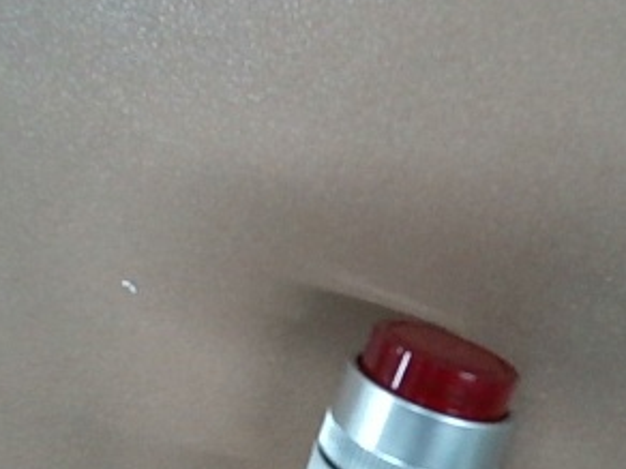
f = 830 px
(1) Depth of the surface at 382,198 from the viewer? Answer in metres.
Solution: 0.140 m
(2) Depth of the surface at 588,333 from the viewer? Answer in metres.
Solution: 0.138 m
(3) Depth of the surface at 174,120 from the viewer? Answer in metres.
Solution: 0.143 m
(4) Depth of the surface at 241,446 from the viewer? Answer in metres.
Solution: 0.149 m
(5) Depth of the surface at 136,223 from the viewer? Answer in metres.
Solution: 0.146 m
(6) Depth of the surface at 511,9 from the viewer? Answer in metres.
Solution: 0.134 m
